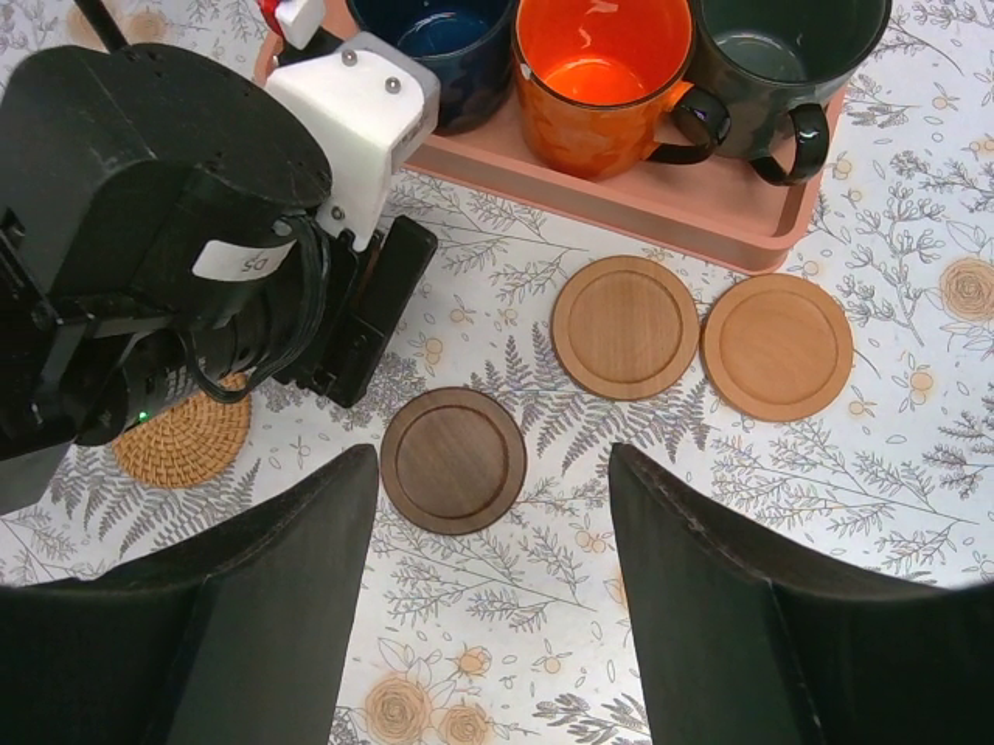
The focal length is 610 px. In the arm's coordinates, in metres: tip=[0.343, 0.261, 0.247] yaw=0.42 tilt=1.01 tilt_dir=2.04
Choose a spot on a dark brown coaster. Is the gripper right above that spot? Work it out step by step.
Dark brown coaster: at (454, 457)
Where the gripper would land: (525, 460)
Gap right in the image ≈ -0.043 m
Gap up in the image ≈ 0.002 m
Image right, in the arm's axes = (cos(yaw), sin(yaw)) = (cos(0.42), sin(0.42)) = (0.913, 0.408)
Image up, in the arm's axes = (-sin(yaw), cos(yaw)) = (-0.408, 0.913)
Move = gap right × image right + gap up × image up = -0.043 × (0.913, 0.408) + 0.002 × (-0.408, 0.913) = (-0.040, -0.016) m
Target = tip + move = (0.343, 0.261) + (-0.040, -0.016) = (0.303, 0.245) m
Distance to move = √((-0.040)² + (-0.016)²) = 0.043 m
Lined up (within 0.02 m)? 0.043 ≥ 0.02, so no
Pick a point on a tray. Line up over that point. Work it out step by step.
Tray: at (712, 210)
Where the gripper would land: (525, 460)
Gap right in the image ≈ 0.114 m
Gap up in the image ≈ 0.150 m
Image right, in the arm's axes = (cos(yaw), sin(yaw)) = (cos(0.42), sin(0.42)) = (0.913, 0.408)
Image up, in the arm's axes = (-sin(yaw), cos(yaw)) = (-0.408, 0.913)
Move = gap right × image right + gap up × image up = 0.114 × (0.913, 0.408) + 0.150 × (-0.408, 0.913) = (0.043, 0.183) m
Target = tip + move = (0.343, 0.261) + (0.043, 0.183) = (0.386, 0.444) m
Distance to move = √(0.043² + 0.183²) = 0.188 m
Lined up before moving (within 0.02 m)? 0.188 ≥ 0.02, so no
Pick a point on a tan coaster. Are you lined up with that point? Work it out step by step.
Tan coaster: at (778, 334)
Where the gripper would land: (525, 460)
Gap right in the image ≈ 0.154 m
Gap up in the image ≈ 0.075 m
Image right, in the arm's axes = (cos(yaw), sin(yaw)) = (cos(0.42), sin(0.42)) = (0.913, 0.408)
Image up, in the arm's axes = (-sin(yaw), cos(yaw)) = (-0.408, 0.913)
Move = gap right × image right + gap up × image up = 0.154 × (0.913, 0.408) + 0.075 × (-0.408, 0.913) = (0.110, 0.131) m
Target = tip + move = (0.343, 0.261) + (0.110, 0.131) = (0.453, 0.392) m
Distance to move = √(0.110² + 0.131²) = 0.171 m
Lined up (within 0.02 m)? 0.171 ≥ 0.02, so no
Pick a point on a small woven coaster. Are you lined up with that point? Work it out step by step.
Small woven coaster: at (180, 449)
Where the gripper would land: (525, 460)
Gap right in the image ≈ -0.218 m
Gap up in the image ≈ 0.007 m
Image right, in the arm's axes = (cos(yaw), sin(yaw)) = (cos(0.42), sin(0.42)) = (0.913, 0.408)
Image up, in the arm's axes = (-sin(yaw), cos(yaw)) = (-0.408, 0.913)
Move = gap right × image right + gap up × image up = -0.218 × (0.913, 0.408) + 0.007 × (-0.408, 0.913) = (-0.202, -0.083) m
Target = tip + move = (0.343, 0.261) + (-0.202, -0.083) = (0.141, 0.178) m
Distance to move = √((-0.202)² + (-0.083)²) = 0.218 m
Lined up (within 0.02 m)? 0.218 ≥ 0.02, so no
